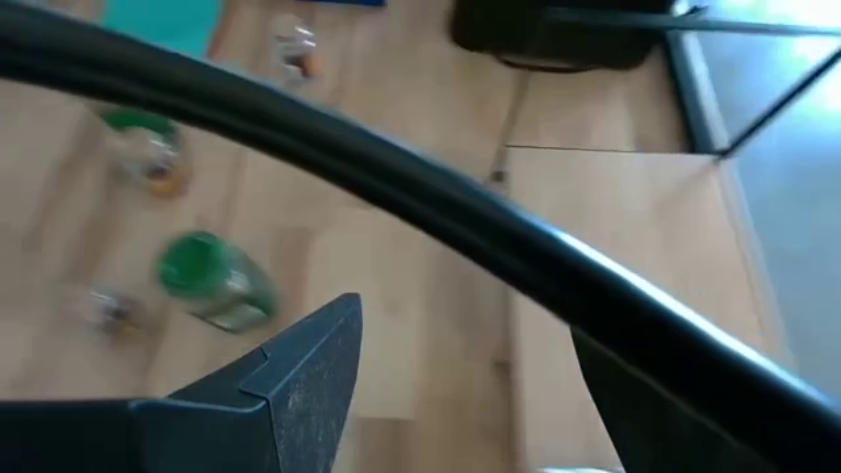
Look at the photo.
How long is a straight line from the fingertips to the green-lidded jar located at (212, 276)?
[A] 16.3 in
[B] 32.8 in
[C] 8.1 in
[C]
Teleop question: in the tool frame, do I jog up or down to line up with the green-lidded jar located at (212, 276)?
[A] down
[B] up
[A]
